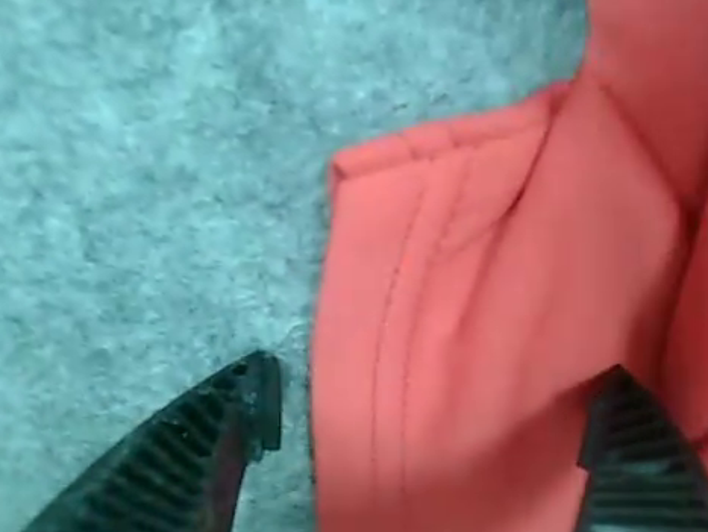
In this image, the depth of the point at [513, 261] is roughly 10.9 cm.
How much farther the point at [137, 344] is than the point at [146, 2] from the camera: 2.3 cm.
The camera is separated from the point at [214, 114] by 9.7 cm.
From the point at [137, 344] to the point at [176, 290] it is 1.3 cm.
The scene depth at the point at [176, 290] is 10.9 cm.
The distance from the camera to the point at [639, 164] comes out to 10.3 cm.
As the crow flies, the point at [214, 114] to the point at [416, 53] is 2.9 cm.
